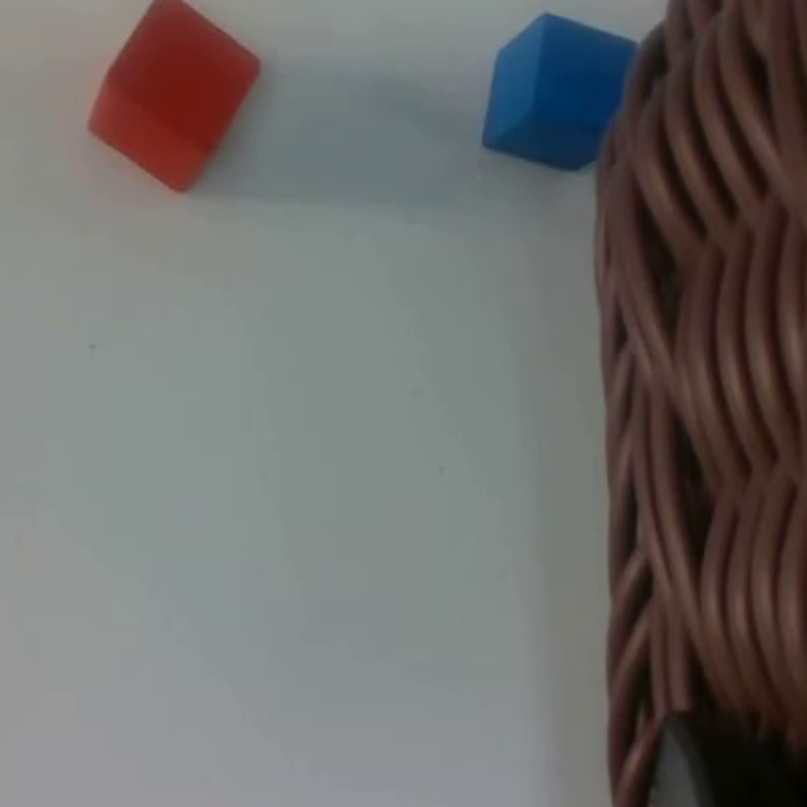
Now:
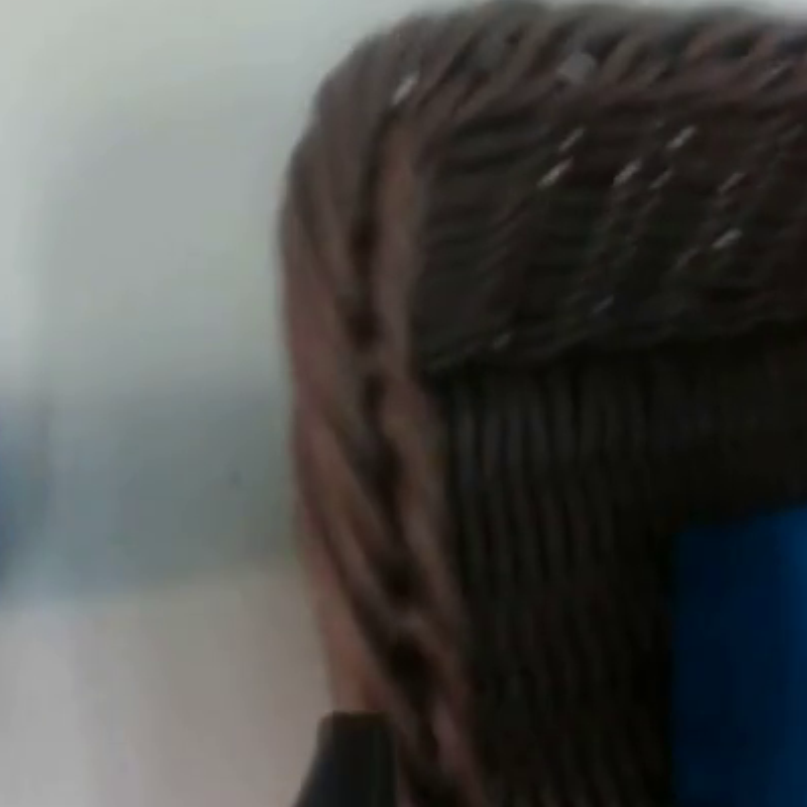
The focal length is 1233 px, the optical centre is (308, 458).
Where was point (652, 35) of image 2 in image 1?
out of view
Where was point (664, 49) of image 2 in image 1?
out of view
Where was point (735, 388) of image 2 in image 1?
out of view
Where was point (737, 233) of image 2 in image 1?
out of view
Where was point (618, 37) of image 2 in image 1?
out of view
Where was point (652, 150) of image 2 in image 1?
out of view
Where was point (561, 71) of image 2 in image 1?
out of view
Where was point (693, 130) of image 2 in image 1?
out of view
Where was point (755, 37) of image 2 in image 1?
out of view
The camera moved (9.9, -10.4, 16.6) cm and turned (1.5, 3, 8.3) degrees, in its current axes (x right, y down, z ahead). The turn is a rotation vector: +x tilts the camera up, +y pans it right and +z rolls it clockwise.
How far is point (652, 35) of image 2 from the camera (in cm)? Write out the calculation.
In image 1: out of view, so can't triangulate
Depth by eye ≈ 17.9 cm
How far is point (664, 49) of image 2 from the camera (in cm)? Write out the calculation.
In image 1: out of view, so can't triangulate
Depth by eye ≈ 18.0 cm
